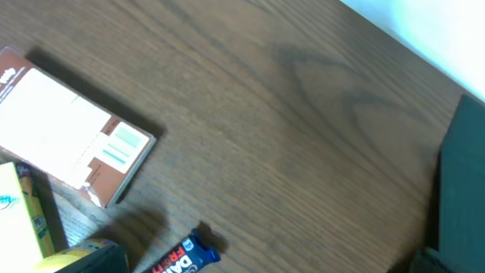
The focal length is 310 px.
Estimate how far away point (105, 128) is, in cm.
27.6
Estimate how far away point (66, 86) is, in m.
0.28
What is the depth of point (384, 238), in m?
0.34
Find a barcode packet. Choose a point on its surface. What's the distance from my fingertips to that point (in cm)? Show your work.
Where the fingertips would meet: pixel (262, 262), depth ≈ 9.5 cm
Barcode packet: pixel (23, 111), depth ≈ 26.5 cm
Forward = object depth − fingertip depth = 26.5 − 9.5 = 17.0 cm
Right of the fingertips ≈ -20.9 cm
Down from the fingertips ≈ -7.0 cm
Straight-line distance = √(forward² + right² + down²) = √(17.0² + (-20.9)² + (-7.0)²) = 27.8 cm
